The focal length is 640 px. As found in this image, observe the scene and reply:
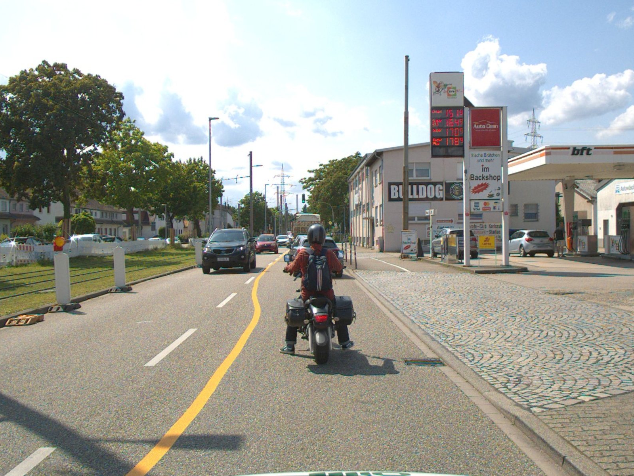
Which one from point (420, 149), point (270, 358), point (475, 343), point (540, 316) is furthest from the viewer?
point (420, 149)

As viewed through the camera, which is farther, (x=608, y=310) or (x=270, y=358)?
(x=608, y=310)

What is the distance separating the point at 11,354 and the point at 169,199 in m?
65.6

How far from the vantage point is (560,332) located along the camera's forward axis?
9217 millimetres

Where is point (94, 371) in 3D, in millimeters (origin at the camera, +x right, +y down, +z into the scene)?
(-2555, 1461, 7395)

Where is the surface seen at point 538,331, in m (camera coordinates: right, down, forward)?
(3.26, 1.31, 9.37)

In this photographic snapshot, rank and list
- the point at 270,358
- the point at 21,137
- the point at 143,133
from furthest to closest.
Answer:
the point at 143,133 → the point at 21,137 → the point at 270,358

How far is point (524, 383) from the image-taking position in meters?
6.55

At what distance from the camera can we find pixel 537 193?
195 feet

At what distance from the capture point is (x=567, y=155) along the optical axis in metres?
28.0

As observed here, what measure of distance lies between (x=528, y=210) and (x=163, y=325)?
176 ft

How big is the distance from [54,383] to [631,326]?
7.93m

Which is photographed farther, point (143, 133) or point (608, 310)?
point (143, 133)

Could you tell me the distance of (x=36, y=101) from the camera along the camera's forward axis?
37.3 meters

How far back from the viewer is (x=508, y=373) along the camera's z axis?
7006 millimetres

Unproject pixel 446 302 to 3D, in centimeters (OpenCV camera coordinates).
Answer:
(281, 133, 1385)

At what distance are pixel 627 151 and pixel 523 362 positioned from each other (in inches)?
948

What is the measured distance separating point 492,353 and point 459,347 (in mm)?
580

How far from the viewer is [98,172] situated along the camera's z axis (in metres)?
45.0

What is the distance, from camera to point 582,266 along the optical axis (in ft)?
85.0

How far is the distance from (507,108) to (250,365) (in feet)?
66.9

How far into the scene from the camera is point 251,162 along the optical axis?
6950 centimetres

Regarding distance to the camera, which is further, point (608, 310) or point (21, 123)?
point (21, 123)
